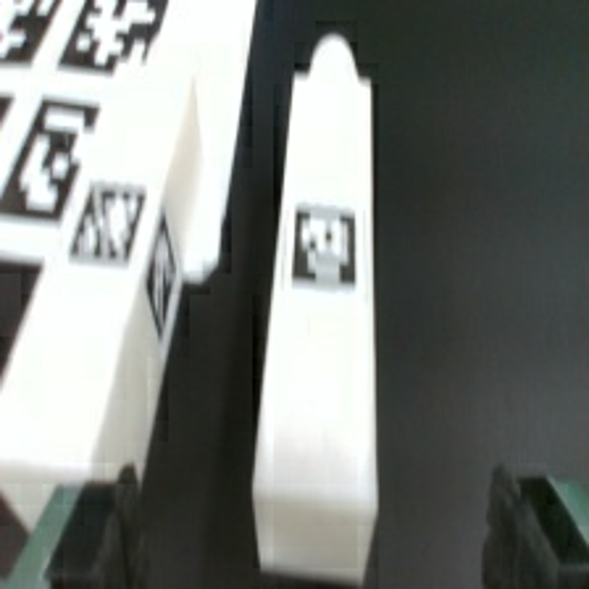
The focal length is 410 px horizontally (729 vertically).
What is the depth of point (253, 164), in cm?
19.1
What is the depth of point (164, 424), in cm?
14.3
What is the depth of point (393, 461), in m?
0.139
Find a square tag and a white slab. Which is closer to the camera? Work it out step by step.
Square tag: pixel (324, 248), depth: about 12.9 cm
White slab: pixel (316, 495), depth: about 9.9 cm
Depths: 9.9 < 12.9
Answer: white slab
